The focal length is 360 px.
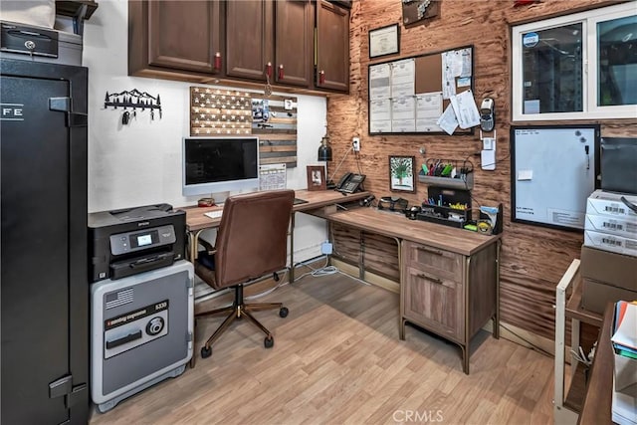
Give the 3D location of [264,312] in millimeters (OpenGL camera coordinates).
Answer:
(-433, -795, -2879)

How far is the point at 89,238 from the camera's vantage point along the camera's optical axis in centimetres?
174

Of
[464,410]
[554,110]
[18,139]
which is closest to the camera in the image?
[18,139]

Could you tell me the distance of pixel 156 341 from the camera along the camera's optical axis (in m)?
1.96

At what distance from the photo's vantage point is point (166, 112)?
103 inches

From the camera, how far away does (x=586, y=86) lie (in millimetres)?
2076

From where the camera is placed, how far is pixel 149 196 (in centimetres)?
260

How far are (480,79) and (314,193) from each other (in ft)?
5.29

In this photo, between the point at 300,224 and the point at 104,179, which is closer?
the point at 104,179

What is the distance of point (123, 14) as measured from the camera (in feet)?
7.65

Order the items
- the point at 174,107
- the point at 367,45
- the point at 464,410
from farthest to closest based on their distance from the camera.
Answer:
1. the point at 367,45
2. the point at 174,107
3. the point at 464,410

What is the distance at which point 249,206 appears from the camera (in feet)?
7.02

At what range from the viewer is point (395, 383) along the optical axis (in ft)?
6.73

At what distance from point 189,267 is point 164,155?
1.02 m

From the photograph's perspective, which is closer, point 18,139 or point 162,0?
point 18,139

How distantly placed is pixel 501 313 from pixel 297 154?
7.15 ft

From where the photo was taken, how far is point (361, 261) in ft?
11.7

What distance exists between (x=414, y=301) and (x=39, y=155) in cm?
219

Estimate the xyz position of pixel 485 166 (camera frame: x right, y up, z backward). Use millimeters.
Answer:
(1163, 319, -2516)

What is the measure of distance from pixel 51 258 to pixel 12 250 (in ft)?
0.46

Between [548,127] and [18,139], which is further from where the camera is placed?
[548,127]

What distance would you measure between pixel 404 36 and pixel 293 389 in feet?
8.97

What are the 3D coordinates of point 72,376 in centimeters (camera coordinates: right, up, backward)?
(-115, -77, -168)
